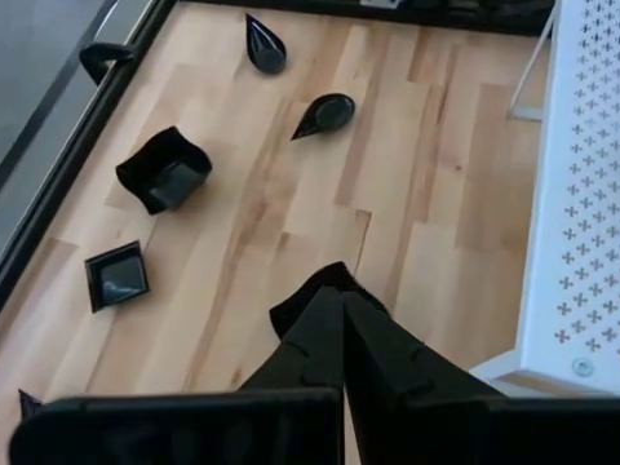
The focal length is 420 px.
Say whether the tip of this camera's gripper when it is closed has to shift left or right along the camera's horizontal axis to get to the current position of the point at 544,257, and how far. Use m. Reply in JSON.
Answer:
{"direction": "right", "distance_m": 0.132}

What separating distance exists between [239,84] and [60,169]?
0.24 metres

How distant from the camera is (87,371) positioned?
1.345 ft

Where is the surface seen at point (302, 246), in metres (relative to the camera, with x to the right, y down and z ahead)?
(-0.008, 0.014, 0.439)

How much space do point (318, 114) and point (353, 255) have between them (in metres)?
0.17

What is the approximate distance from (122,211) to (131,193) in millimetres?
24

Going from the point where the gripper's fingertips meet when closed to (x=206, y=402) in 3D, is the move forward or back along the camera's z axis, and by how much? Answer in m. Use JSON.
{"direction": "back", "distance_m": 0.074}

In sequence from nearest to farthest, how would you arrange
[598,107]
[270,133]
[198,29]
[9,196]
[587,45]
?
[598,107]
[587,45]
[270,133]
[198,29]
[9,196]

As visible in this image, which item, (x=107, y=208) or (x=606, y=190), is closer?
(x=606, y=190)

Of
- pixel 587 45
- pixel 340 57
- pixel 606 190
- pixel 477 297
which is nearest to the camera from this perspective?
pixel 606 190

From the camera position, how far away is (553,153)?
0.28m

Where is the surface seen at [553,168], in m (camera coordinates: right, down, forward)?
(0.160, -0.042, 0.274)

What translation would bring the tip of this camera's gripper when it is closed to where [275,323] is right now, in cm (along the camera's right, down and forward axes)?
(-4.0, 6.1, 26.4)

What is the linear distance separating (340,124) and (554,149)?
257 millimetres

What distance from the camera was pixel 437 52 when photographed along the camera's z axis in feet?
1.72

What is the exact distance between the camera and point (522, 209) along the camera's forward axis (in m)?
0.43

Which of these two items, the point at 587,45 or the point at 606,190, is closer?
the point at 606,190

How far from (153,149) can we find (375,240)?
0.885ft

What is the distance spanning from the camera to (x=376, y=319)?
0.09 metres

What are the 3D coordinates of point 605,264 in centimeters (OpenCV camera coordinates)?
(17.4, 1.9, 24.6)

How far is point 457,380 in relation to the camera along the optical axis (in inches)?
2.46

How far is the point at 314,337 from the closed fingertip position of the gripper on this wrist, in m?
0.03

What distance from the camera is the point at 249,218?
0.46 m

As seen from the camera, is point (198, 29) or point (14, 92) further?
point (14, 92)

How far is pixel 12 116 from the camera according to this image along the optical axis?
68.66 inches

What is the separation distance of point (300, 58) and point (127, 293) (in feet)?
1.17

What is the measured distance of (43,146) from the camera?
5.433 ft
